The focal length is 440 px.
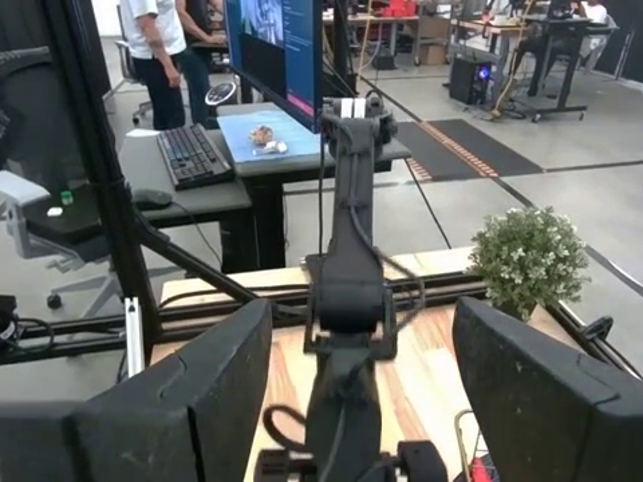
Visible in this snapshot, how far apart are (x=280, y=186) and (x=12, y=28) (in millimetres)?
3395

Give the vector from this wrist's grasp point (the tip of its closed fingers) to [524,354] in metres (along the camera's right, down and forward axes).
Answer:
(0.024, 0.000, -0.035)

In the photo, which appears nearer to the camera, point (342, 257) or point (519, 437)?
point (519, 437)

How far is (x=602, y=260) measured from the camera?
2.423 metres

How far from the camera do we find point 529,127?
14.593 ft

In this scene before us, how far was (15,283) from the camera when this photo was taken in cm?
243.3

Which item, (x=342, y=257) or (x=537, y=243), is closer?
(x=342, y=257)

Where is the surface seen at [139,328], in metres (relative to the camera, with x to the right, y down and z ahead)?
(-0.297, 0.144, 0.706)

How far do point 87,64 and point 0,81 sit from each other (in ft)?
5.272

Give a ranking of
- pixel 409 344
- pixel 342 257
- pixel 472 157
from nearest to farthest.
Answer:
pixel 342 257 < pixel 409 344 < pixel 472 157

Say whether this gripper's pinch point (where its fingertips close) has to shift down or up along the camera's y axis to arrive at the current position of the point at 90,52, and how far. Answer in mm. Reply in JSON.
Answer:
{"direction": "up", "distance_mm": 247}

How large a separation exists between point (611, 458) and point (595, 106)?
241.17 inches

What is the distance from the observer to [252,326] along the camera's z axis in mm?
85

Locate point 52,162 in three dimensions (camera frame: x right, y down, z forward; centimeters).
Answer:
(-113.5, -33.1, 182.5)

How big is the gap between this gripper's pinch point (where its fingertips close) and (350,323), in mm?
287

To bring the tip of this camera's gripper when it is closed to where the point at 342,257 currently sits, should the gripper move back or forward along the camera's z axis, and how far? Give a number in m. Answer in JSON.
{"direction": "forward", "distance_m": 0.308}

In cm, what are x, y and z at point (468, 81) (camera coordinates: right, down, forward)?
(167.8, -182.9, 492.9)

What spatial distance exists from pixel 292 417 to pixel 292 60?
72.8cm

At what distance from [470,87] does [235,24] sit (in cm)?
425.9

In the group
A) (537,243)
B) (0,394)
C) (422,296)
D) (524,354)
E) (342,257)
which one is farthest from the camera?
(0,394)

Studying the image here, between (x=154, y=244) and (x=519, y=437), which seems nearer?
(x=519, y=437)

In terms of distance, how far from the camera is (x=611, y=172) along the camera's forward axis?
348.3 centimetres

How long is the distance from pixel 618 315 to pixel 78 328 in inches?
88.53

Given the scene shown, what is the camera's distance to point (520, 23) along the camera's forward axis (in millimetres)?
4528

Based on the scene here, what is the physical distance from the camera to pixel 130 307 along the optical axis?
0.706m

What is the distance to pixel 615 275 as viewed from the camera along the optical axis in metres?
2.305

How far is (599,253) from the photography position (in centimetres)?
248.1
